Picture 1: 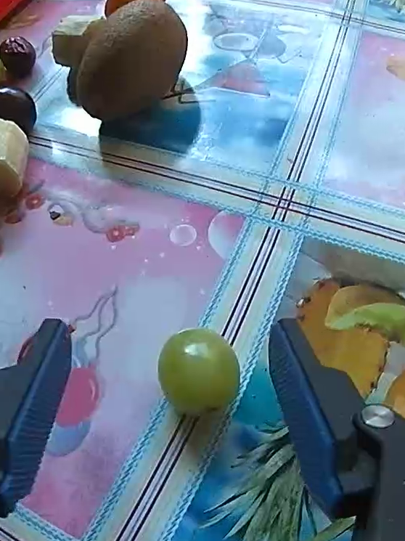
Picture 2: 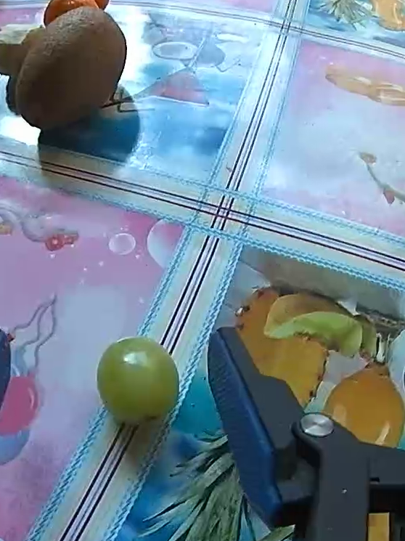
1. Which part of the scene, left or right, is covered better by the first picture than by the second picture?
left
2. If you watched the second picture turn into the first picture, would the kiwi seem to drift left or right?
right
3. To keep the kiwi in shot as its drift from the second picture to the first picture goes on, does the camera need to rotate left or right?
right
